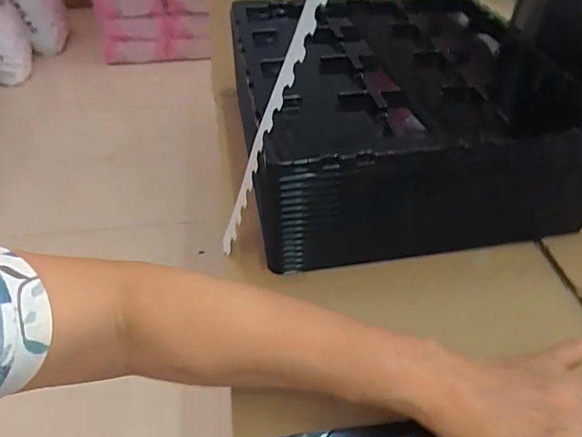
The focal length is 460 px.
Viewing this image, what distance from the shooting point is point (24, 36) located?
208.7 cm

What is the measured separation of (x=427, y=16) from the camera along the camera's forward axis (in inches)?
23.35

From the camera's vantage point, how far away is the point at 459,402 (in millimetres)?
269

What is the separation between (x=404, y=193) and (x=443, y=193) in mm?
35

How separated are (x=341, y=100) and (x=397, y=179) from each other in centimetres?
10.0

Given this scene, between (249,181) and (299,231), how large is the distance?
62 mm

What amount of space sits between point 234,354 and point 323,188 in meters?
0.149

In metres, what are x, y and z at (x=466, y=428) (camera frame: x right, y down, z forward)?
(0.105, 0.126, 0.265)

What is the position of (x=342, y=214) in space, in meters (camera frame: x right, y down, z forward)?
(0.045, -0.003, 0.398)

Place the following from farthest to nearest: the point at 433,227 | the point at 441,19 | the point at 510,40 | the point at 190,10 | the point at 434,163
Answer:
the point at 190,10, the point at 441,19, the point at 510,40, the point at 433,227, the point at 434,163

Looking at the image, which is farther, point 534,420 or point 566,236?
point 566,236

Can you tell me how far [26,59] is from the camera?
6.911 ft

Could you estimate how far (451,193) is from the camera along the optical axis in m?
0.393

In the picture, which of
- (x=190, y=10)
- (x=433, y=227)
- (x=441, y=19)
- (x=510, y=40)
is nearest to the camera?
(x=433, y=227)

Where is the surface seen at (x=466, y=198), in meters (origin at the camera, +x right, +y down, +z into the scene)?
(0.156, -0.018, 0.399)

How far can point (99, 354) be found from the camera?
11.76 inches

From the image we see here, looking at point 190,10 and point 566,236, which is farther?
point 190,10

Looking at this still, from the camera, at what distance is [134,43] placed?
2.018m

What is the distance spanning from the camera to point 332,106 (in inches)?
16.96

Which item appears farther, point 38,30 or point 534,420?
point 38,30

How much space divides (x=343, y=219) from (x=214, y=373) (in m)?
0.171

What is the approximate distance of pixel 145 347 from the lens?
0.302 m
